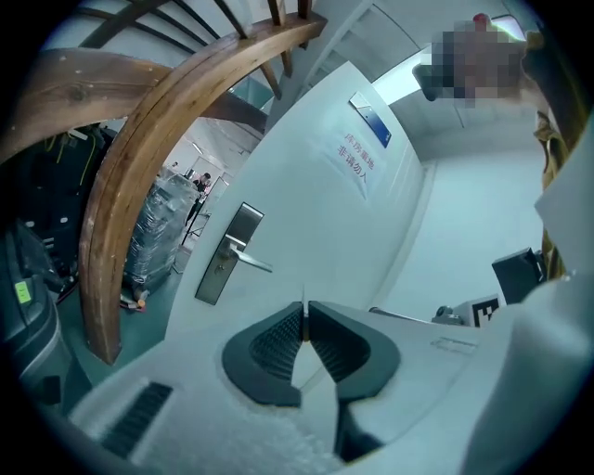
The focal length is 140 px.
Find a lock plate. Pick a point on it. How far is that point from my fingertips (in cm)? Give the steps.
Where the fingertips would meet: at (307, 300), depth ≈ 11.0 cm
Lock plate: at (226, 254), depth ≈ 37.8 cm
Ahead = object depth - fingertip depth = 37.8 - 11.0 = 26.8 cm
Right of the fingertips ≈ -21.3 cm
Down from the fingertips ≈ 0.0 cm
Total distance = √(ahead² + right² + down²) = √(26.8² + (-21.3)² + 0.0²) = 34.2 cm
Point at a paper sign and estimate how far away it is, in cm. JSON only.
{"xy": [354, 159], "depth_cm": 49.1}
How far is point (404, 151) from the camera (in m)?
0.616
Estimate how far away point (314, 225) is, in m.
0.477
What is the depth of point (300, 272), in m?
0.487
